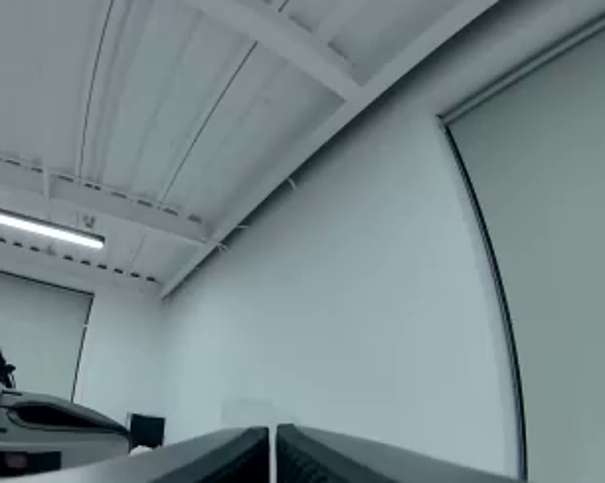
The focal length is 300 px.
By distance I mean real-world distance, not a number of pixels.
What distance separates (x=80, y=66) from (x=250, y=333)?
189.2cm

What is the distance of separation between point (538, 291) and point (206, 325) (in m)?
2.40

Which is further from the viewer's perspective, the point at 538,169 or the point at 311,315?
the point at 311,315

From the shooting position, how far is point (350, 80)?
1342 millimetres

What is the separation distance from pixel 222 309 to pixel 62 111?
72.37 inches

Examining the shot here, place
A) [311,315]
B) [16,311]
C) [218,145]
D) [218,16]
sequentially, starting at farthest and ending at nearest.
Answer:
[16,311] > [218,145] > [311,315] > [218,16]

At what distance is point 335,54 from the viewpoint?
1359 mm

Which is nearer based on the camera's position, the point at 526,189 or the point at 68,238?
the point at 526,189

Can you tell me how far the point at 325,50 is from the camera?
4.296 ft

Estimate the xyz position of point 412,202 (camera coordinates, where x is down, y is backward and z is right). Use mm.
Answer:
(-160, -1198, 443)

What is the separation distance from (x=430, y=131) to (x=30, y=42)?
2.04 metres

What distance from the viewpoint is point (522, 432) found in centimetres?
70.6

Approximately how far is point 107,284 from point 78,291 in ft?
1.37

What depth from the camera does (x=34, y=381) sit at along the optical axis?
8.241ft

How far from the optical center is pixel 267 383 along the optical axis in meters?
1.54

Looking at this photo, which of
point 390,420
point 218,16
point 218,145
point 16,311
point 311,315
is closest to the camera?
point 390,420

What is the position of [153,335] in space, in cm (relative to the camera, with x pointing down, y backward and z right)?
(121.0, -349.2, -195.7)

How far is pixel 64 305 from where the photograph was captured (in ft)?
10.12

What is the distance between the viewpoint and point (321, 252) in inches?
61.70

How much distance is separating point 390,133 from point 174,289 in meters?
3.33

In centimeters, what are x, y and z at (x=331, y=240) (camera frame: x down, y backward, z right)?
(-0.6, -152.8, 14.6)

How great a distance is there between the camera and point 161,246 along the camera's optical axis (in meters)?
3.00

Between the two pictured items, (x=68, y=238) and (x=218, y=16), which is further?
(x=68, y=238)
